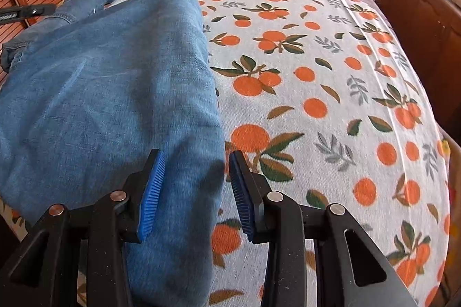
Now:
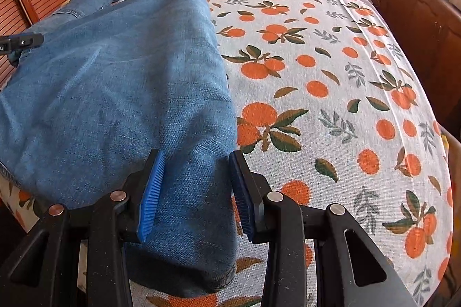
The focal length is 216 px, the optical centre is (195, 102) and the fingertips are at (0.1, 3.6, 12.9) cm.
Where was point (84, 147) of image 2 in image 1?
[67, 172]
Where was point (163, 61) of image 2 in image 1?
[148, 80]
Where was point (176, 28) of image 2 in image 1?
[163, 40]
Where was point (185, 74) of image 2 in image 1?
[170, 97]
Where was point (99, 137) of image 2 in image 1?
[81, 163]
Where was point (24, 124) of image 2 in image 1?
[12, 141]
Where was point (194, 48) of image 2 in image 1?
[181, 65]
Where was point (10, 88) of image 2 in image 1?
out of view
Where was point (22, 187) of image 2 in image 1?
[11, 207]
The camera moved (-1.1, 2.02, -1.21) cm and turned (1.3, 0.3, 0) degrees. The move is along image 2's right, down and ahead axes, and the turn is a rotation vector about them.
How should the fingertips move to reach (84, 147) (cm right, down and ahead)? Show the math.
Same point in image 1: (67, 172)
Lens distortion: too large to triangulate
Depth ≈ 13.6 cm
Right of the camera ≈ -7.9 cm
Down from the camera ≈ 3.3 cm
From the fingertips = (right, down, depth) - fingertips = (-7.9, 3.3, 13.6) - (0.1, 3.6, 12.9) = (-8.0, -0.3, 0.7) cm
Between the fingers? no
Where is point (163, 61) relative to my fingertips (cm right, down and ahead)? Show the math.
Same point in image 1: (148, 80)
Lens distortion: small
Without the rotation = (148, 80) rotated by (-1.3, -0.3, 0) degrees = (147, 85)
Shift in y = 85 - 61 = 24 px
Pixels from centre = 85 - 102 = -17 px
Depth = (focal length × move down - pixels from centre × move ahead) / shift = (216 × 2.02 - (-17) × (-1.21)) / 24 = (436.32 - 20.57) / 24 = 415.75 / 24 = 17.3 cm
Right of the camera = (x - centre x) × depth / focal length = (163 - 195) × 17.3 / 216 = -2.6 cm
Down from the camera = (y - centre y) × depth / focal length = (61 - 102) × 17.3 / 216 = -3.3 cm
From the fingertips = (right, down, depth) - fingertips = (-2.6, -3.3, 17.3) - (0.1, 3.6, 12.9) = (-2.7, -6.9, 4.4) cm
Between the fingers? no
